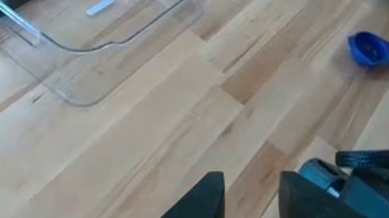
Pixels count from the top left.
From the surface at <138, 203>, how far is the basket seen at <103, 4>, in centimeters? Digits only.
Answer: 25.9
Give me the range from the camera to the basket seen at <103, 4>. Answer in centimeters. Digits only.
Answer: 51.7
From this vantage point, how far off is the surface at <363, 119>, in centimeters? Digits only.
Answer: 50.9
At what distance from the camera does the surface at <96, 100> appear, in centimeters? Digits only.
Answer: 44.4
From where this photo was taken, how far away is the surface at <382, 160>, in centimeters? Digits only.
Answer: 25.9
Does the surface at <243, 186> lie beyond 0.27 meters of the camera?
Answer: yes
